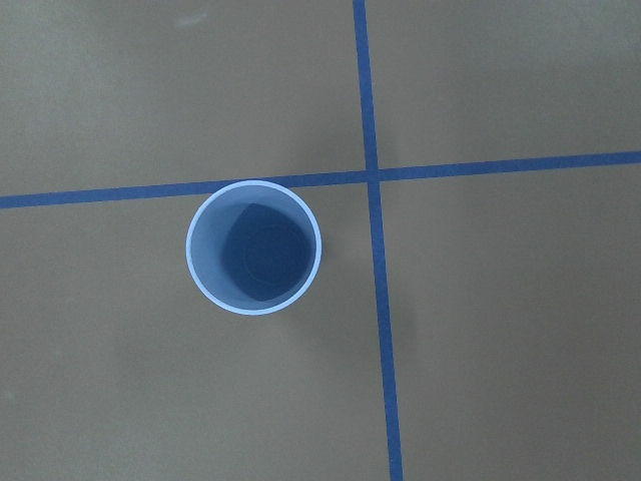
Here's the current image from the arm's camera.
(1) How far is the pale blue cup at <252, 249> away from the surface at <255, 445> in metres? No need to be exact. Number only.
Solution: 0.15
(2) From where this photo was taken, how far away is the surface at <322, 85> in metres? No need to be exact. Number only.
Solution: 0.38
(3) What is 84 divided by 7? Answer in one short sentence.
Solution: 84 divided by 7 is 12.
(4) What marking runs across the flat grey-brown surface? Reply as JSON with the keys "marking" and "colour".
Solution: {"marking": "two crossing lines", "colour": "blue"}
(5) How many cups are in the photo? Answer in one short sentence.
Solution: There is one cup in the photo.
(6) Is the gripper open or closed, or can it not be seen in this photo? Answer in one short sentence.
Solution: No gripper can be seen in the photo, so there's no telling whether it's open or closed.
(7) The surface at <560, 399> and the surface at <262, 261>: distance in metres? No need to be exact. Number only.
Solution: 0.26
